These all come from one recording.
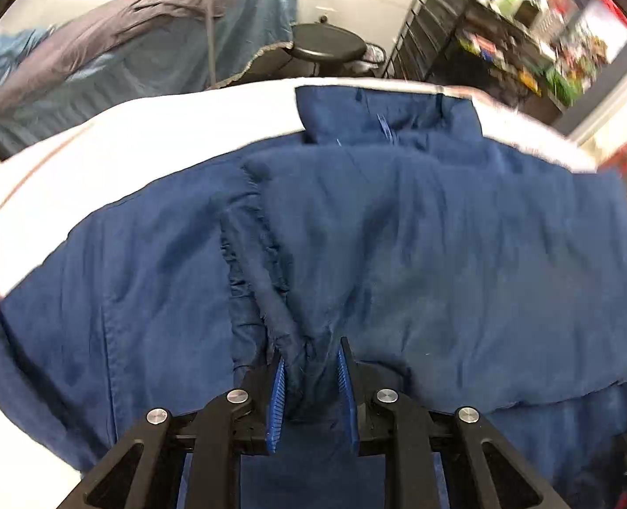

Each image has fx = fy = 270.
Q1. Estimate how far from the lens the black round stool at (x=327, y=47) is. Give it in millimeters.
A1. 746 mm.

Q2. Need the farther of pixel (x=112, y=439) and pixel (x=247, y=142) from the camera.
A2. Pixel (x=247, y=142).

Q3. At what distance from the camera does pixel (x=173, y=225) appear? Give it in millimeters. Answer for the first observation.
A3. 180 mm.

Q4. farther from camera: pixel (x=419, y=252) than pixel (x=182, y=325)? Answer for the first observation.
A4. No.

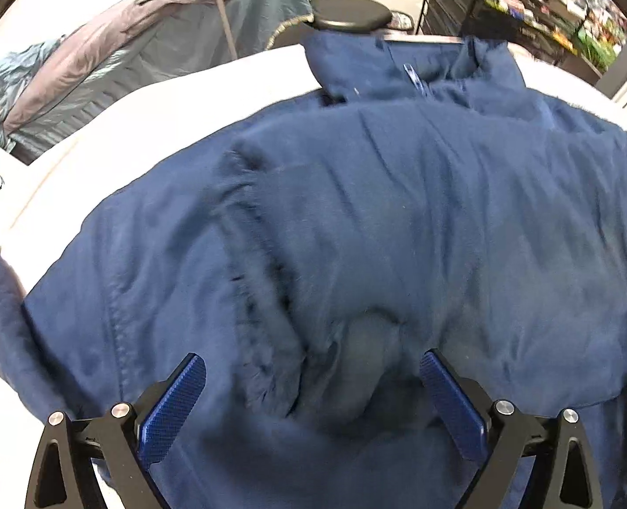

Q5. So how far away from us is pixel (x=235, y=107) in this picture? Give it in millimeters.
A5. 213 mm.

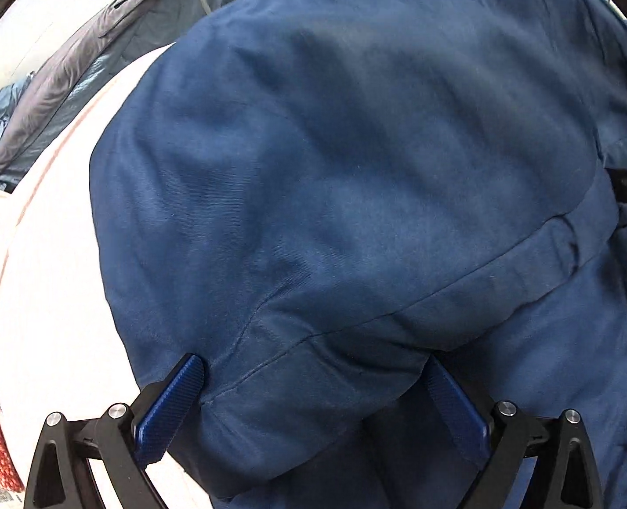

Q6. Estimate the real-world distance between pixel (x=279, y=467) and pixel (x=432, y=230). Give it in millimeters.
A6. 111 mm.

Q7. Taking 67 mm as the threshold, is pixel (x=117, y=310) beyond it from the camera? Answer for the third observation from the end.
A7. Yes.

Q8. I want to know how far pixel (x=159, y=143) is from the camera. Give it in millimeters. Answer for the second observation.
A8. 212 mm.

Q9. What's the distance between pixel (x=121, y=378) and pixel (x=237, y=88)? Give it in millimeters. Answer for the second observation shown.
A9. 263 mm.

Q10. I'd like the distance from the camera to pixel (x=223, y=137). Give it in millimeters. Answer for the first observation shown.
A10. 239 mm.

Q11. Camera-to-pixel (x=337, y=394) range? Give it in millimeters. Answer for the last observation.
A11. 88 mm.

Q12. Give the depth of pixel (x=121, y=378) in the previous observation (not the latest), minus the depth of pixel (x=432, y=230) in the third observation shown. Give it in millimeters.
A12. 39 mm.

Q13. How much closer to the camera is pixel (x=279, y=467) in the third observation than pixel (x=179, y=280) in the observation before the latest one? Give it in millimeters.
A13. 55 mm.

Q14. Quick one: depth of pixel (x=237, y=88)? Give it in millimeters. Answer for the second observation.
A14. 222 mm.

